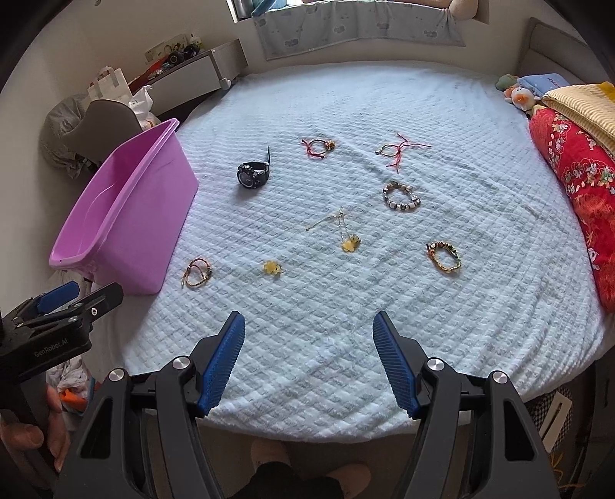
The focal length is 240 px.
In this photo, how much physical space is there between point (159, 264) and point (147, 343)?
0.151 m

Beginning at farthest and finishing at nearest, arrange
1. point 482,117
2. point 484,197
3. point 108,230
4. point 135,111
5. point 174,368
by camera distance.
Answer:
point 135,111, point 482,117, point 484,197, point 108,230, point 174,368

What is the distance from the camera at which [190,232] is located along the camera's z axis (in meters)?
0.448

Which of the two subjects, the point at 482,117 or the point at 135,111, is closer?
the point at 482,117

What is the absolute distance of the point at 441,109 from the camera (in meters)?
0.559

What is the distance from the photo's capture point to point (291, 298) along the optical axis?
337mm

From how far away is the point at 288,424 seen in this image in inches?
9.94

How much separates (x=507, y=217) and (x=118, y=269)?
2.314 ft

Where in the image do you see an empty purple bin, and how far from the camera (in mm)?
[123,215], 276 mm

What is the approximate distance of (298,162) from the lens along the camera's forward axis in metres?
0.494

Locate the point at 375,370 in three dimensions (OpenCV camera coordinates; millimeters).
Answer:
(85, 138, 269)

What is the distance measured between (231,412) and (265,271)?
222 mm

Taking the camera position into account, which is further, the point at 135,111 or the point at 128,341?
the point at 135,111

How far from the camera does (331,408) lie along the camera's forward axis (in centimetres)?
25.5

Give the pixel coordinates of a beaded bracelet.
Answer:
(401, 198)

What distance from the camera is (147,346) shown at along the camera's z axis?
0.332m

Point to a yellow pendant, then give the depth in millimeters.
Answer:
(348, 246), 366 millimeters

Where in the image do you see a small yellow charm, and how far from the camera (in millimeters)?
[272,268], 368 millimeters

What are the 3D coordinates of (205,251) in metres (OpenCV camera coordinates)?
(-0.192, -0.019, 0.412)

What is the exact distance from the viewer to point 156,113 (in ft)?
2.714

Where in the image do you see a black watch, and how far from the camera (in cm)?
(253, 174), 45.2 cm

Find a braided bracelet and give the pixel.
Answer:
(198,273)

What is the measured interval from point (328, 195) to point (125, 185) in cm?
35.5
